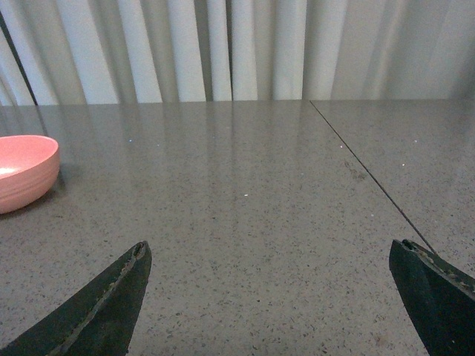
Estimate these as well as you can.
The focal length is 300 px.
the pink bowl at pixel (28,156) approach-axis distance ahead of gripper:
27.1 centimeters
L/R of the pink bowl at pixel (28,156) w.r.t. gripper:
left
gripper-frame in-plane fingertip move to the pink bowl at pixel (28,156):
28.3 centimeters to the left, 9.3 centimeters down
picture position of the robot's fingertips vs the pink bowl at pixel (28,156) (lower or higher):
lower
